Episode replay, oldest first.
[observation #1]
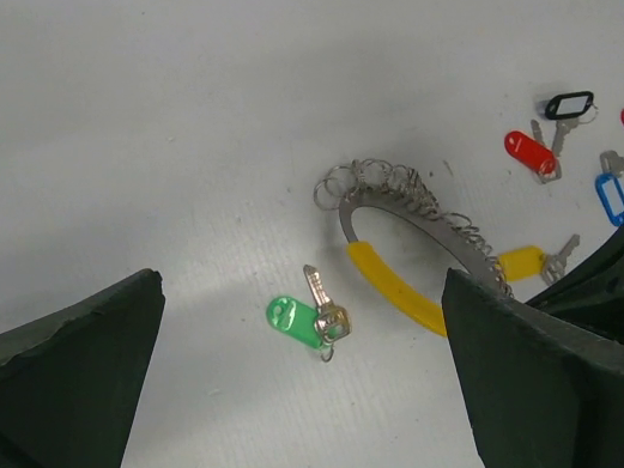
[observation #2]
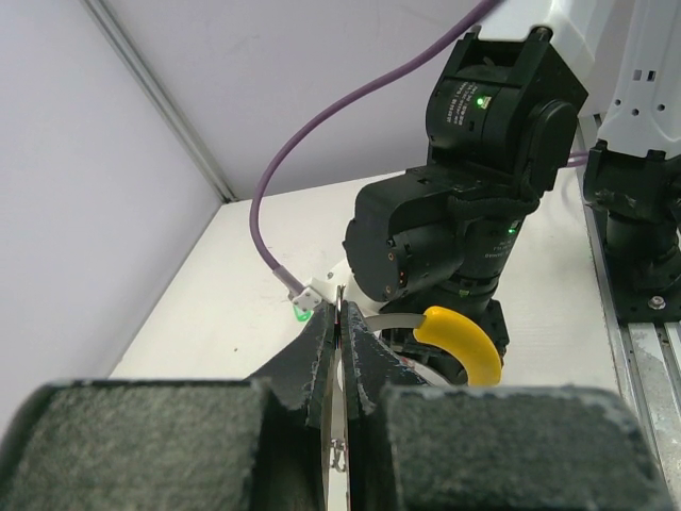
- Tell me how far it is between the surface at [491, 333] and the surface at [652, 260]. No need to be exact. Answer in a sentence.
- The surface at [491, 333] and the surface at [652, 260] are 24 cm apart.
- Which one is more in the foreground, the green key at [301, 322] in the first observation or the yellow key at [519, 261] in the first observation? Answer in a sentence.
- From the camera's viewpoint, the closer of the green key at [301, 322] in the first observation and the yellow key at [519, 261] in the first observation is the green key.
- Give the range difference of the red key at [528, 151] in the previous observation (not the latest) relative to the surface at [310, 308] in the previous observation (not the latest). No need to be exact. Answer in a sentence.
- Along the optical axis, the red key at [528, 151] in the previous observation (not the latest) is offset behind the surface at [310, 308] in the previous observation (not the latest) by 7 cm.
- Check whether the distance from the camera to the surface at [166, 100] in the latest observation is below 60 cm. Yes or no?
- No.
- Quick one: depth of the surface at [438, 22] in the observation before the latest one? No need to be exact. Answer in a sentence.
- The surface at [438, 22] in the observation before the latest one appears at a camera distance of 36 cm.
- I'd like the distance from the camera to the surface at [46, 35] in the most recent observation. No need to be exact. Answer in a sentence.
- Relative to the camera, the surface at [46, 35] in the most recent observation sits at a depth of 66 cm.
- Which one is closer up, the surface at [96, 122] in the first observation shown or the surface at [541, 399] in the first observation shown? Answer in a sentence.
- For the surface at [96, 122] in the first observation shown versus the surface at [541, 399] in the first observation shown, closer to the camera is the surface at [541, 399] in the first observation shown.
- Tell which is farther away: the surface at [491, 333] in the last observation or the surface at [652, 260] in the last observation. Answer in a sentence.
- For the surface at [491, 333] in the last observation versus the surface at [652, 260] in the last observation, the deeper object is the surface at [652, 260] in the last observation.
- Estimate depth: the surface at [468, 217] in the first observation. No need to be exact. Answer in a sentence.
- The camera's distance to the surface at [468, 217] in the first observation comes out to 36 cm.
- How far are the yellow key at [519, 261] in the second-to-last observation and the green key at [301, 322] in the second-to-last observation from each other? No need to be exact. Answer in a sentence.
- The 3D distance between the yellow key at [519, 261] in the second-to-last observation and the green key at [301, 322] in the second-to-last observation comes to 18 cm.
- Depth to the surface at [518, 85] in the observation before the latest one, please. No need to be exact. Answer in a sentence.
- The surface at [518, 85] in the observation before the latest one has a depth from the camera of 38 cm.
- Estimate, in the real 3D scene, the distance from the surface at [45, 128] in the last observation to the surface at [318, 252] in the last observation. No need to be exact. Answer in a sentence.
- The distance of the surface at [45, 128] in the last observation from the surface at [318, 252] in the last observation is about 47 cm.
